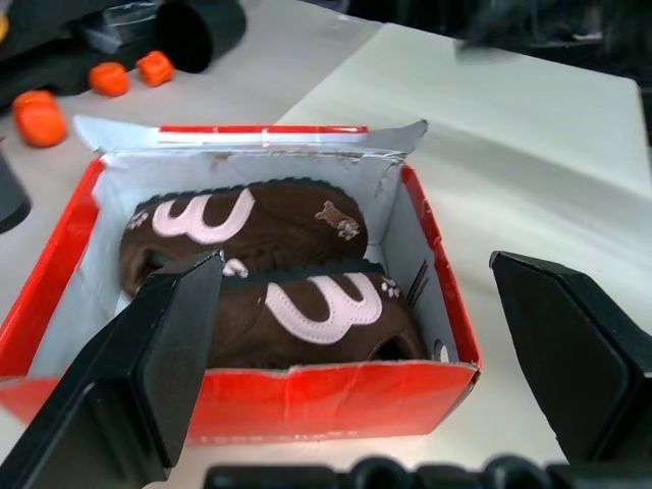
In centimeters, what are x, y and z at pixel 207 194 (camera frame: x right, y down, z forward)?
(-7.7, -3.2, 26.1)

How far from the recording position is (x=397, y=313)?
8.55 inches

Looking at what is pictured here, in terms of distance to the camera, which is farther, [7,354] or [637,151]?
[637,151]

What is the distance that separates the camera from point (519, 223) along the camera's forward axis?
1.177ft

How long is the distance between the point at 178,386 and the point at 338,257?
0.188m

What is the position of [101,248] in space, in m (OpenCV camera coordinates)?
(-0.135, 0.003, 0.240)

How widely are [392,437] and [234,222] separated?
0.510 ft

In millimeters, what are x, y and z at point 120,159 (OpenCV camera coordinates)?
(-129, -53, 251)

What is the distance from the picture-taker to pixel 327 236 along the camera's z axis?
255 millimetres

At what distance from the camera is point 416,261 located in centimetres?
24.5

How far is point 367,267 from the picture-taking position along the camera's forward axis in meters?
0.236

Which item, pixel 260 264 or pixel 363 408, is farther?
pixel 260 264

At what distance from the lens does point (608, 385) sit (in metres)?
0.062

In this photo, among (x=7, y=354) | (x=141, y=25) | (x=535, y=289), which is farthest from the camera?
(x=141, y=25)

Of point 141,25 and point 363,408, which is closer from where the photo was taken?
point 363,408

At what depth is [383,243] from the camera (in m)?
0.302

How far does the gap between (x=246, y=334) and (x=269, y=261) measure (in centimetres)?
6.0

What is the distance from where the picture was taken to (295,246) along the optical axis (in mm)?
251

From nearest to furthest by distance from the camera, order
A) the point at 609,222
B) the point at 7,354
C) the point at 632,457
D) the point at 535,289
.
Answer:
1. the point at 632,457
2. the point at 535,289
3. the point at 7,354
4. the point at 609,222

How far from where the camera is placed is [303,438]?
215mm

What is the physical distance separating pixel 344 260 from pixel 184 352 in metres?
0.172

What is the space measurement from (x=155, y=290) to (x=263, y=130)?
0.210 metres

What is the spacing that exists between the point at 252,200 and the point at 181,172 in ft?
0.171
